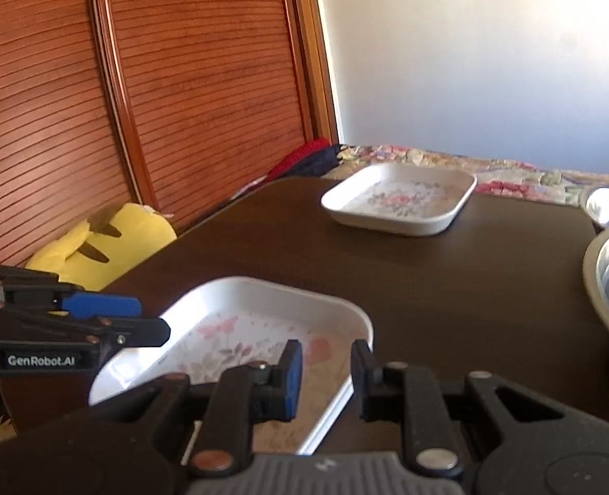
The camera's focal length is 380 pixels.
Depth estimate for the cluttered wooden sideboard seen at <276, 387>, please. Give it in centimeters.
I'd need a view that shows the cluttered wooden sideboard, and this one doesn't.

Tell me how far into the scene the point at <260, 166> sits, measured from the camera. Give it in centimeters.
117.6 cm from the camera.

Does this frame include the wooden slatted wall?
Yes.

